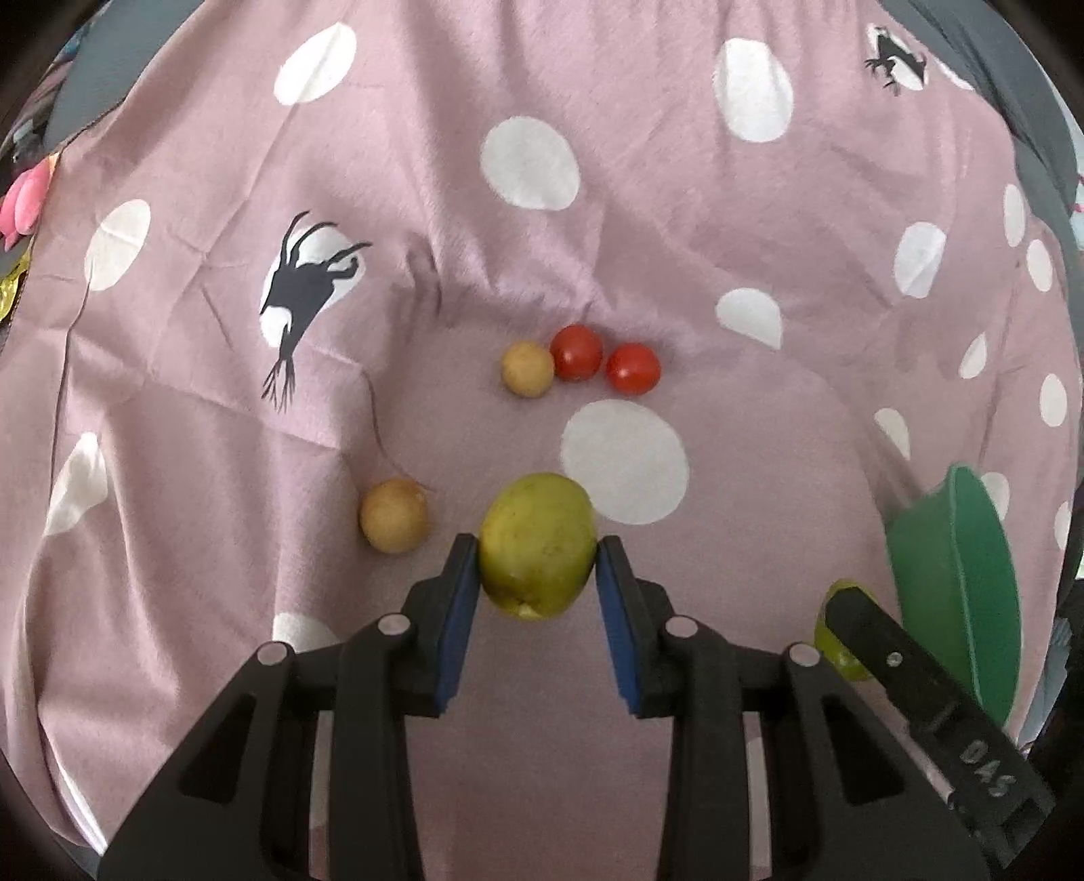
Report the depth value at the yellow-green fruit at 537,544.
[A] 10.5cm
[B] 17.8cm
A
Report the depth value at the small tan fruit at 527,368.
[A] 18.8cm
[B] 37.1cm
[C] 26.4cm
A
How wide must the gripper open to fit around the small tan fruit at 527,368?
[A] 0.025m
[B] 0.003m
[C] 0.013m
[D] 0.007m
A
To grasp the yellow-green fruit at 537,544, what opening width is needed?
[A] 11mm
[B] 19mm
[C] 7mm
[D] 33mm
D
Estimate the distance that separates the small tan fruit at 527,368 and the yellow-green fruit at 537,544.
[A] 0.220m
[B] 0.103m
B
